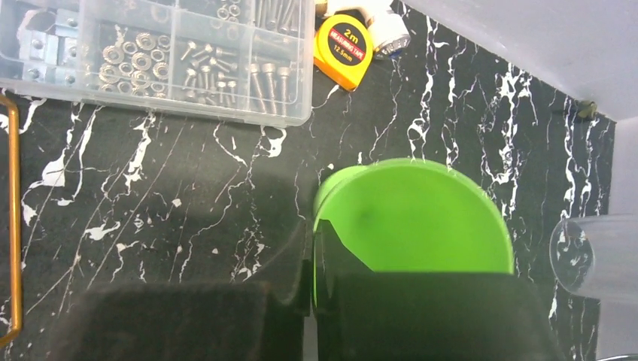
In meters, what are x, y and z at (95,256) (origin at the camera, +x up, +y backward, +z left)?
(-0.052, -0.229, 0.159)

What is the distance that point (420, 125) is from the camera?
353 millimetres

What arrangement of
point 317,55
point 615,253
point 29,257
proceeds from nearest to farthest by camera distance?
point 29,257
point 317,55
point 615,253

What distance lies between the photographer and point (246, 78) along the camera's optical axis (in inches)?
9.38

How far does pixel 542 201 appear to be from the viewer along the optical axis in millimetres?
435

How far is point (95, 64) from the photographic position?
0.204m

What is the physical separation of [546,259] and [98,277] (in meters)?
0.508

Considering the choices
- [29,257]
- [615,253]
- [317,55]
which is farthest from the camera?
[615,253]

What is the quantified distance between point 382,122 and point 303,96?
0.369 ft

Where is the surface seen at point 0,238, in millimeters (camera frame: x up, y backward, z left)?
(-35, -209, 206)

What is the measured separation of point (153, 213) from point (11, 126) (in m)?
0.102

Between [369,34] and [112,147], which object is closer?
[112,147]

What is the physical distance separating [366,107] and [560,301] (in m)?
0.389

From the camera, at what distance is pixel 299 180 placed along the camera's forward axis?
0.965 feet

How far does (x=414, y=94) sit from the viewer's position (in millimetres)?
352

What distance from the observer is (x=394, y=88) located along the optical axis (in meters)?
0.341

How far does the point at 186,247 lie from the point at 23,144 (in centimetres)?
12.6

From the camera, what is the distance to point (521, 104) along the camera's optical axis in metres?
0.424

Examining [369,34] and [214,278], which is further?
[369,34]

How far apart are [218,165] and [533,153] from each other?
40.4 centimetres

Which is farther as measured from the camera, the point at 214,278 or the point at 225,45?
the point at 214,278

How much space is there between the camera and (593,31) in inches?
13.69

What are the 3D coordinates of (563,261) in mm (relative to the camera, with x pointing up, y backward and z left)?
(-108, -450, -341)
